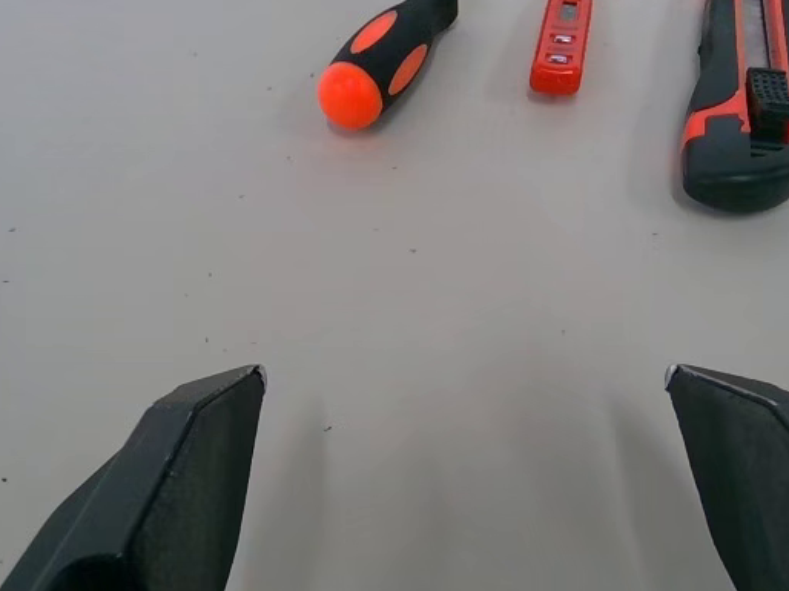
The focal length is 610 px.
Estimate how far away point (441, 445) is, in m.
0.14
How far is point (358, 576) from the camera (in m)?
0.13
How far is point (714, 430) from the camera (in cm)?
9.0
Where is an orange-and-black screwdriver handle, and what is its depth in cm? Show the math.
Pixel: (379, 62)
Endpoints: (362, 28), (417, 72)
Size in pixels = sqrt((417 - 362)^2 + (72 - 28)^2) = 70 px
Physical size: about 2.2 cm
Depth = focal length * physical size / size in pixels = 610 * 2.2 / 70 = 19.2 cm
